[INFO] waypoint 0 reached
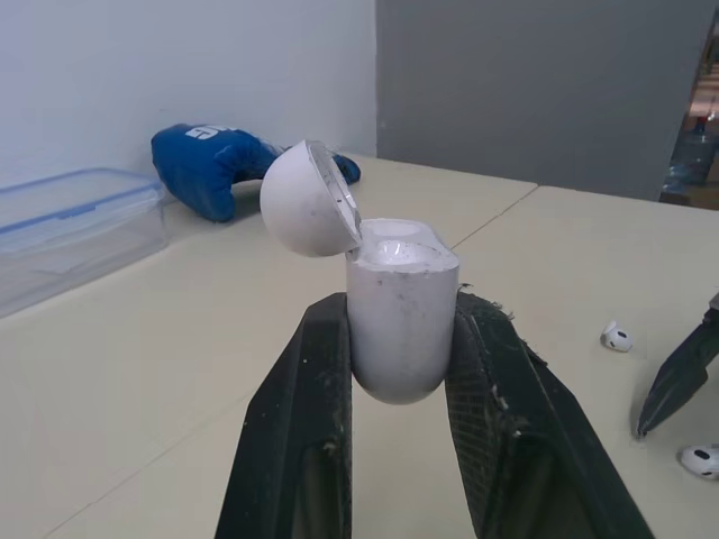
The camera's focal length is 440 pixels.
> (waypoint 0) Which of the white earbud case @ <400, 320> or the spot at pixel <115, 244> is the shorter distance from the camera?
the white earbud case @ <400, 320>
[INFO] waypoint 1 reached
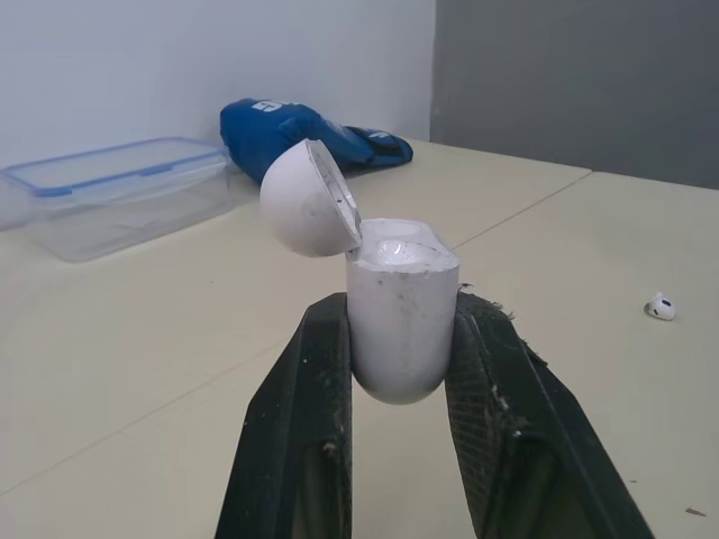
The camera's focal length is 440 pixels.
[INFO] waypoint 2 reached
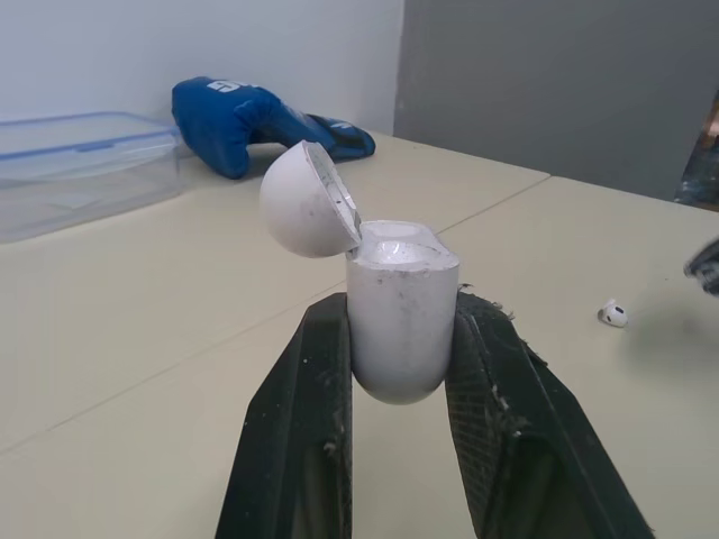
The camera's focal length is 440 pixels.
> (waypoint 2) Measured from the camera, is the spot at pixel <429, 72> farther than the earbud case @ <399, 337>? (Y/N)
Y
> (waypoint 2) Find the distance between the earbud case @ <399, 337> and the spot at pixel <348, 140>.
about 0.625 m
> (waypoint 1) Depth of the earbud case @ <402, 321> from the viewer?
about 0.074 m
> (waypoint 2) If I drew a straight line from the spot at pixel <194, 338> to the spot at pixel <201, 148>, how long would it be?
about 0.343 m
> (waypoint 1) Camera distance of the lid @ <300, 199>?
about 0.071 m
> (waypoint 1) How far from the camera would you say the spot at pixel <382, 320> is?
about 0.075 m
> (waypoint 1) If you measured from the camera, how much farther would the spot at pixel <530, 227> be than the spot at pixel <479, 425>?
about 0.389 m
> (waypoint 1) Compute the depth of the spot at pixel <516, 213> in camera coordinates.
about 0.493 m
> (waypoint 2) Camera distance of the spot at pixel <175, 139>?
about 0.472 m
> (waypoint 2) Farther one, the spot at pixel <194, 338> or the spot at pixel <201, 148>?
the spot at pixel <201, 148>
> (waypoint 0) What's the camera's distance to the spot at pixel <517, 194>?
about 0.603 m
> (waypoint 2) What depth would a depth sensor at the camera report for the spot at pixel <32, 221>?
about 0.385 m
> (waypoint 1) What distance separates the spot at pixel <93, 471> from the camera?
about 0.213 m
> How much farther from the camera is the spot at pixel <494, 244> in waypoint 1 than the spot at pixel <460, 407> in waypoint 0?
0.348 m
